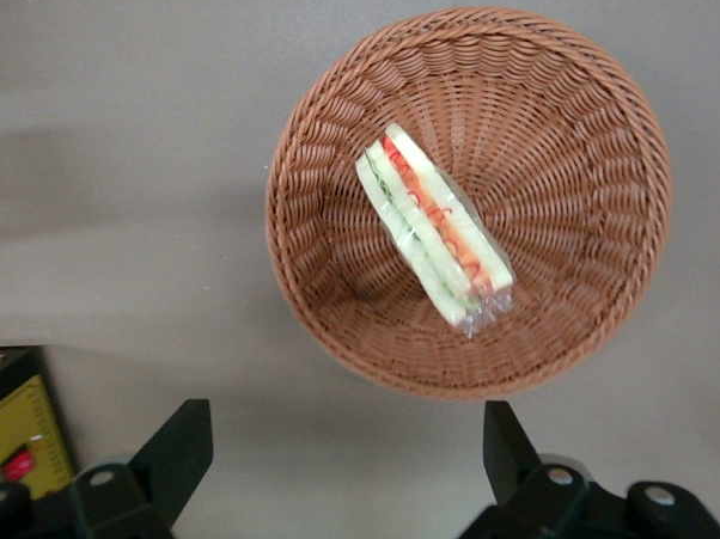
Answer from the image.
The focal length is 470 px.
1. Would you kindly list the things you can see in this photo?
I can see a wrapped sandwich in a round woven basket, a grey surface, two black gripper fingers, and part of a yellow and black object with a red patch.
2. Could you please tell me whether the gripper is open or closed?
The gripper is open, with its two black fingers spread well apart.
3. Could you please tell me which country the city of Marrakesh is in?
Marrakesh is in Morocco.
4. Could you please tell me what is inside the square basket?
The basket is actually round; it holds a wrapped sandwich.
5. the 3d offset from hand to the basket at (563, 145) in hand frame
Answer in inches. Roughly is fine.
6 right, then 4 up, then 8 forward
